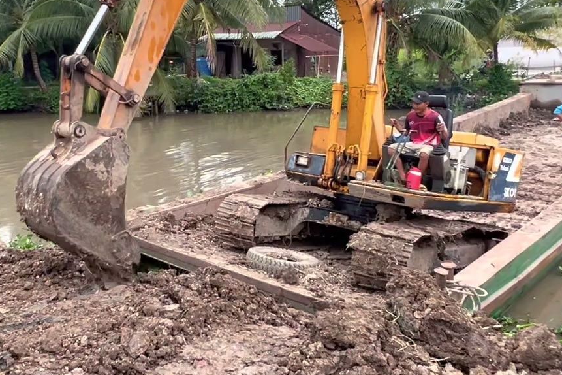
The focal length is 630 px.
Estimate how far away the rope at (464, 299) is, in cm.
420.7
